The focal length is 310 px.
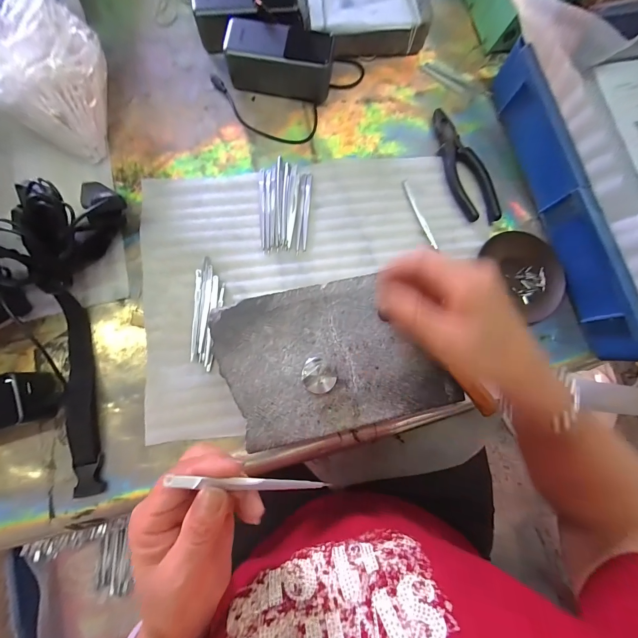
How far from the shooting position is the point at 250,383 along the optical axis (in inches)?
12.26

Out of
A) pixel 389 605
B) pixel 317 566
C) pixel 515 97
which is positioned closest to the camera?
pixel 389 605

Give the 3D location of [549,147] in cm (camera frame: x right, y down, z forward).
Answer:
(27.1, -20.3, 36.8)

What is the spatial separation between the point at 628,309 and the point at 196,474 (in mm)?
434

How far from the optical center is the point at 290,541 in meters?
0.34

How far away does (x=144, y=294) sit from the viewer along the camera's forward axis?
37.1 centimetres

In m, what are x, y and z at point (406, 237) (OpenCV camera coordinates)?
(0.112, -0.105, 0.402)

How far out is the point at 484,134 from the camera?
1.450 feet

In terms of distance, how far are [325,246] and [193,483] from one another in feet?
0.97

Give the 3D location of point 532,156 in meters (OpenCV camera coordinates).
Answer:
(0.273, -0.208, 0.401)

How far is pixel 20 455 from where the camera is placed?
34.2cm

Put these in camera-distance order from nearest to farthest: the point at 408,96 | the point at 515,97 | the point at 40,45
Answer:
the point at 40,45, the point at 515,97, the point at 408,96

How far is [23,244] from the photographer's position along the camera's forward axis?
32.6cm

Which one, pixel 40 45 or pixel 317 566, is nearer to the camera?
pixel 317 566

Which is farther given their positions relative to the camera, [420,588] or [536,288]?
[536,288]

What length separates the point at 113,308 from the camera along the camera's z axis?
0.37 m

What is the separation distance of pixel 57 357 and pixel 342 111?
1.548 feet

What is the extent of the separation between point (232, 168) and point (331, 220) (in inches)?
5.75

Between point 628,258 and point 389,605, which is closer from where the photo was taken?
point 389,605

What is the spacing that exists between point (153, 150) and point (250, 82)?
0.16 metres

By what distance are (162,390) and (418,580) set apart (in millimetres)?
298

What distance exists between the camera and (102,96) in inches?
14.79

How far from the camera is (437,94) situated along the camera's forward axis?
43.9 cm
